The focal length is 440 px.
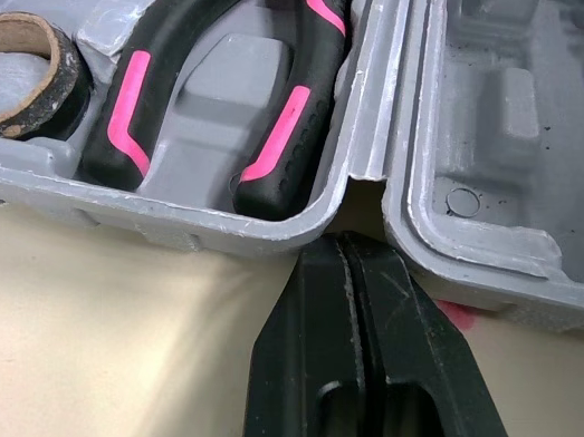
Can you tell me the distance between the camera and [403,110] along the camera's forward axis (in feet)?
0.30

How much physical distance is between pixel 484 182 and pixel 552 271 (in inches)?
1.14

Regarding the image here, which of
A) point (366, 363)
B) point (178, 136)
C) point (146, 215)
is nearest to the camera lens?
point (366, 363)

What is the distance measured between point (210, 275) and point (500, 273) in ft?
0.19

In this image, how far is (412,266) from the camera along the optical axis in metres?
0.08

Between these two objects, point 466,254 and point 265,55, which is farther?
point 265,55

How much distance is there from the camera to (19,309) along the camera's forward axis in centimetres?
9.5

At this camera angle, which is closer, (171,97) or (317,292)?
(317,292)

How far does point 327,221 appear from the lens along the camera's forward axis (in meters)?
0.08

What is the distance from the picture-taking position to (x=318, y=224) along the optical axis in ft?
0.26

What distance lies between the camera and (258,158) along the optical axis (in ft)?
0.29

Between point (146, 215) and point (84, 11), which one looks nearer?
point (146, 215)

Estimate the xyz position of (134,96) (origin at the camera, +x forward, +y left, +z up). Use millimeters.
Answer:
(95, 34, 27)

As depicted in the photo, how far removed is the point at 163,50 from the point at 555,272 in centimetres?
9.5

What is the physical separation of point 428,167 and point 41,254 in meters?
0.09

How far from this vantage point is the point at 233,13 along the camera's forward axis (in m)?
0.12

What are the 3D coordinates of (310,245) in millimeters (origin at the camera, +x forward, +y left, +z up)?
(85, -4, -5)

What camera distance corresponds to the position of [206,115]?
10.7cm

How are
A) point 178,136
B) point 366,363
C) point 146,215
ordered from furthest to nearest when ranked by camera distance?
point 178,136, point 146,215, point 366,363

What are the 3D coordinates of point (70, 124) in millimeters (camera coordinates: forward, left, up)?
(105, 53, 23)

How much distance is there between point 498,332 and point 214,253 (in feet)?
0.20

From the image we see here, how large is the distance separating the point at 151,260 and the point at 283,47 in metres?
0.06

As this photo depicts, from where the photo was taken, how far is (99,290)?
96 mm
